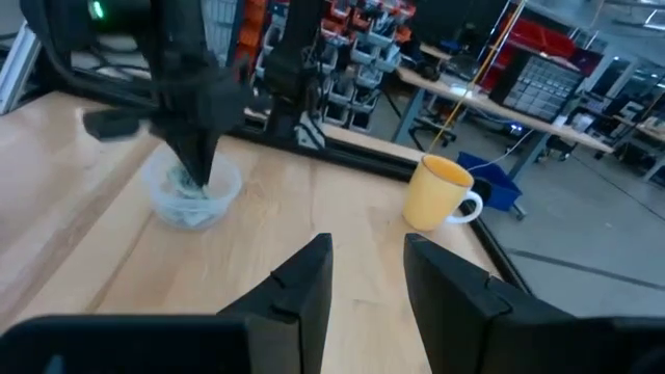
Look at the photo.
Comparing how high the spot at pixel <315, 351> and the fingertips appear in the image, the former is lower.
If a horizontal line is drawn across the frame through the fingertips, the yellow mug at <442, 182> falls above it.
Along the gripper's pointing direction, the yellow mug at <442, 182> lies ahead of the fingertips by 14 in.
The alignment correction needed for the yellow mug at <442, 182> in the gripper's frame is 6 in right and 4 in down.
